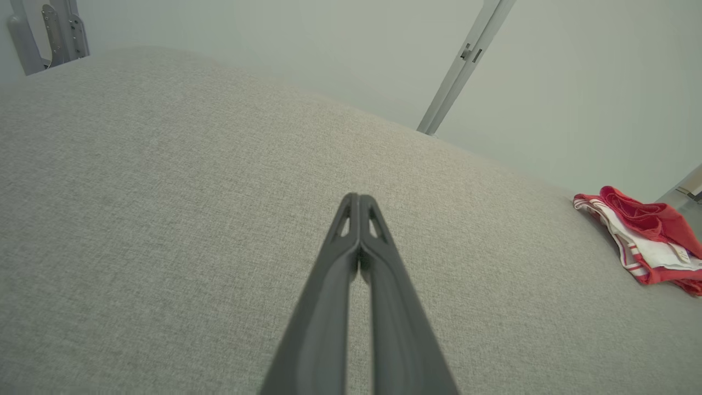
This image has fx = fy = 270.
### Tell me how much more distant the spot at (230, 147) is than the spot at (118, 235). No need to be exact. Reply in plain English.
It's 0.09 m deeper.

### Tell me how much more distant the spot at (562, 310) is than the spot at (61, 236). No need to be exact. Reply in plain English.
It's 0.09 m deeper.

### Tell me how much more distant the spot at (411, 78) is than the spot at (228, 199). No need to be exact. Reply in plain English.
It's 0.49 m deeper.

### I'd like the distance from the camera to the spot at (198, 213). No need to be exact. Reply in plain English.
Approximately 0.20 m.

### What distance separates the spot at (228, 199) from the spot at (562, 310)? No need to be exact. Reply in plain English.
Roughly 0.32 m.

